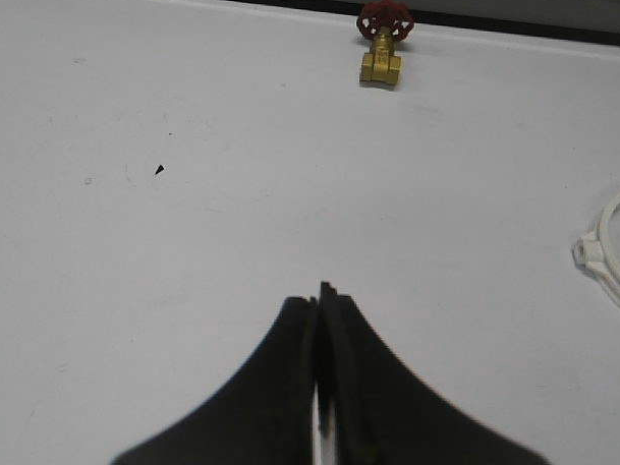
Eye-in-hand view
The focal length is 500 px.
The camera is separated from the point at [323, 47] by 46.5 centimetres.
The vector from the point at [585, 160] to the point at [548, 403] has a length of 20.9 centimetres.
The depth at the point at [585, 160] is 40.4 centimetres.
The point at [262, 77] appears at a camera distance of 44.0 centimetres.
